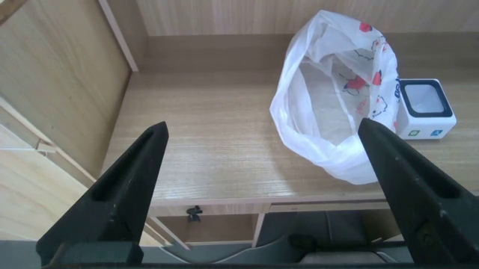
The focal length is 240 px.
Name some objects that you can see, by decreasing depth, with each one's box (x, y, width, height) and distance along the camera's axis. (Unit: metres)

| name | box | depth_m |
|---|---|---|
| white plastic bag | [270, 10, 130, 175] | 0.589 |
| small black object | [186, 205, 17, 18] | 0.484 |
| white square box | [397, 78, 60, 62] | 0.467 |
| small black object | [359, 119, 120, 146] | 0.076 |
| small black object | [36, 122, 132, 144] | 0.072 |

